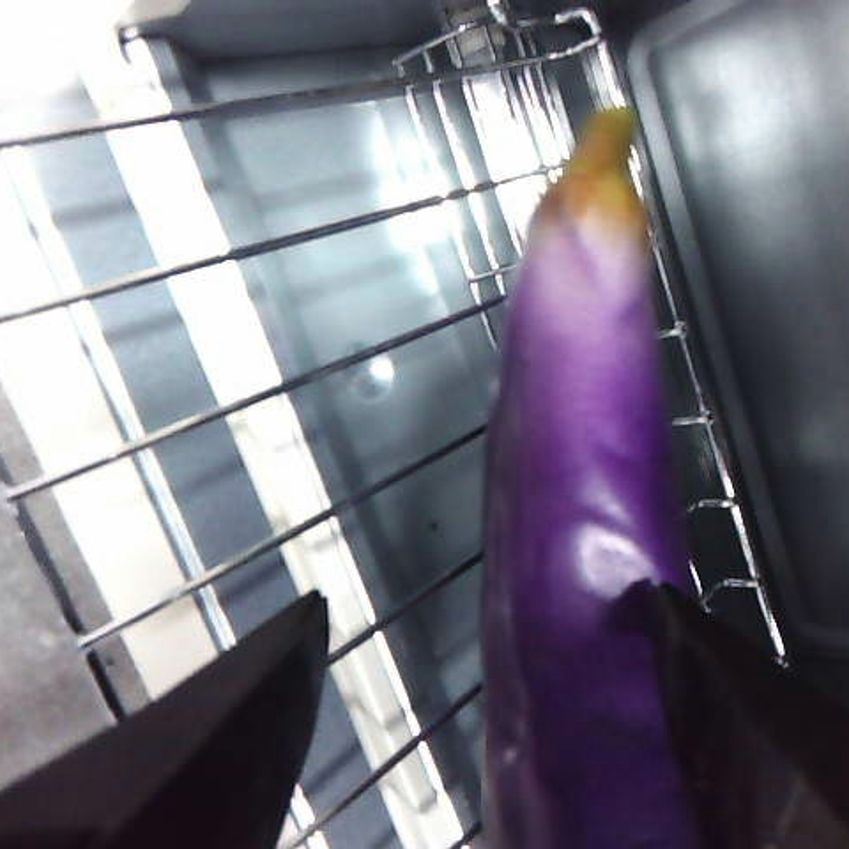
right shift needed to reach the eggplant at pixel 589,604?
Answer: Yep.
